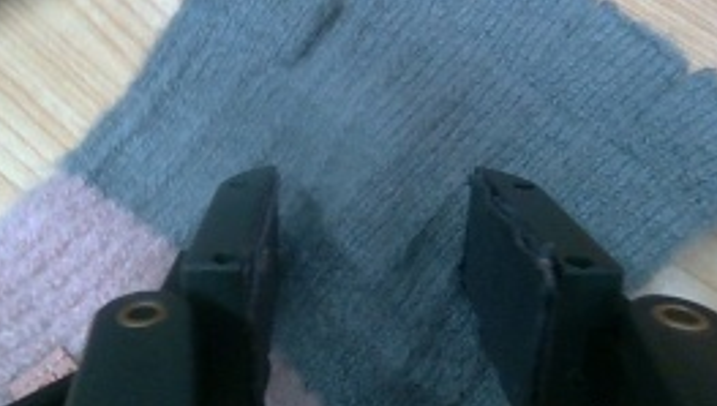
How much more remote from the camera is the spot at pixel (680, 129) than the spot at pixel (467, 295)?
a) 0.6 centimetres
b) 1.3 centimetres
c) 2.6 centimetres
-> c) 2.6 centimetres
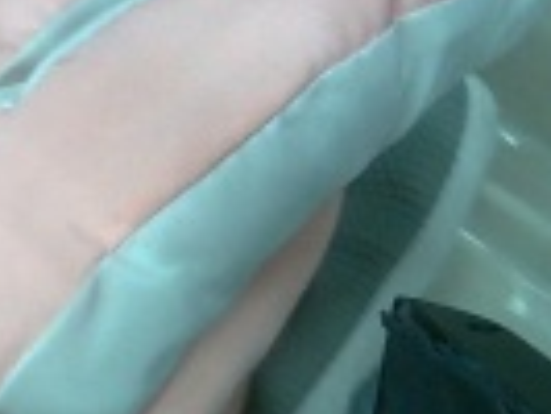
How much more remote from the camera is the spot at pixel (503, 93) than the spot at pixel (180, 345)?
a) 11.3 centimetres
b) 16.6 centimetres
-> a) 11.3 centimetres
